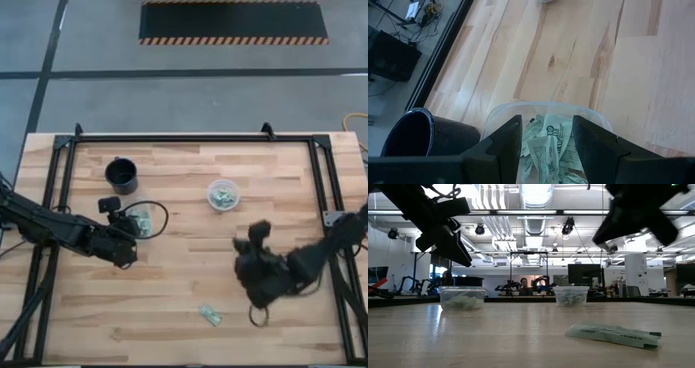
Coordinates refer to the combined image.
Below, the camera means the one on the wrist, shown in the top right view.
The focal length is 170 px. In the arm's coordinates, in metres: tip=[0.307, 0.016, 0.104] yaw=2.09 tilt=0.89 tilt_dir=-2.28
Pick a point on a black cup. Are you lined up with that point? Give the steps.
Black cup: at (409, 133)
Spot straight below the gripper: (576, 146)
Offset right in the image ≈ -0.216 m
Offset up in the image ≈ 0.021 m
Image right, in the arm's axes = (cos(yaw), sin(yaw)) = (cos(2.09), sin(2.09)) = (-0.496, 0.868)
Image up, in the arm's axes = (-sin(yaw), cos(yaw)) = (-0.868, -0.496)
Move = offset right × image right + offset up × image up = -0.216 × (-0.496, 0.868) + 0.021 × (-0.868, -0.496) = (0.089, -0.198) m
Target = tip + move = (0.307, 0.016) + (0.089, -0.198) = (0.396, -0.182) m
Distance to move = √(0.089² + (-0.198)²) = 0.217 m
Lined up (within 0.02 m)? 0.217 ≥ 0.02, so no
